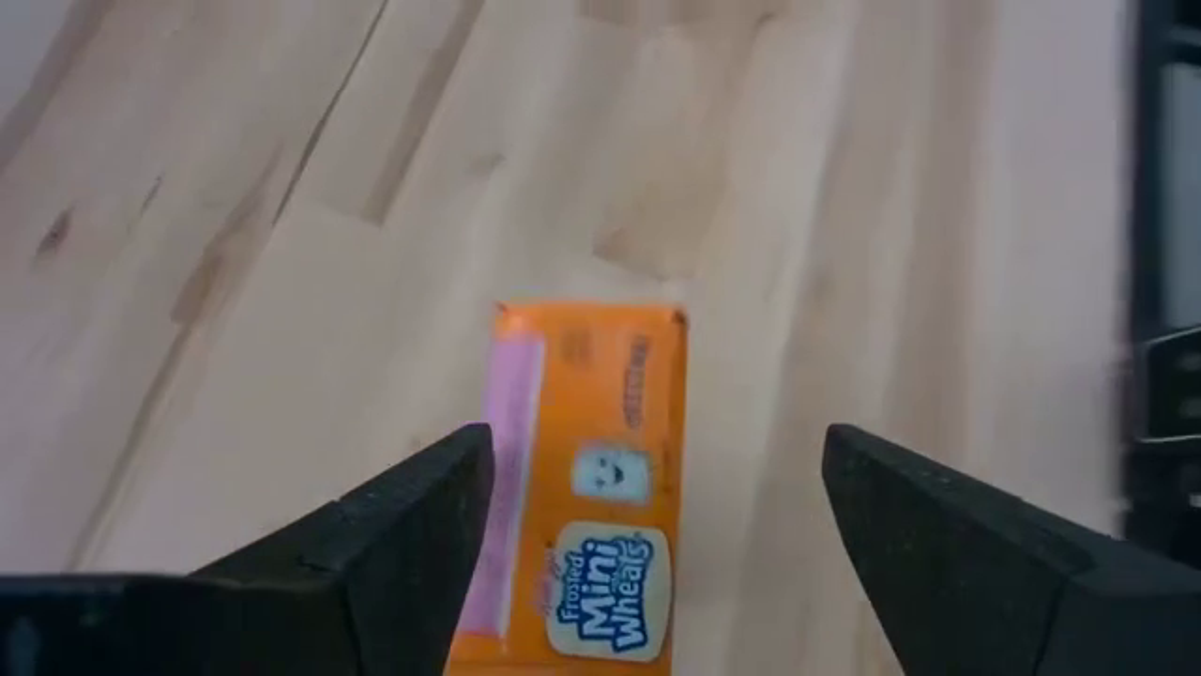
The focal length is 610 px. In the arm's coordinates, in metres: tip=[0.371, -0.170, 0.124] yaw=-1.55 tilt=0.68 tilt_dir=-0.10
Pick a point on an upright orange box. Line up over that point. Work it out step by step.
Upright orange box: pixel (586, 498)
Spot straight below the gripper: (662, 449)
Offset right in the image: about -0.013 m
Offset up in the image: about -0.009 m
Image right, in the arm's axes = (cos(yaw), sin(yaw)) = (cos(-1.55), sin(-1.55)) = (0.021, -1.000)
Image up, in the arm's axes = (-sin(yaw), cos(yaw)) = (1.000, 0.021)
Move = offset right * image right + offset up * image up = -0.013 * (0.021, -1.000) + (-0.009) * (1.000, 0.021) = (-0.009, 0.013) m
Goal = tip + move = (0.371, -0.170) + (-0.009, 0.013) = (0.362, -0.157) m
Length of the move = sqrt((-0.009)^2 + 0.013^2) = 0.016 m
Lined up to begin with (within 0.02 m)? 0.016 < 0.02, so yes
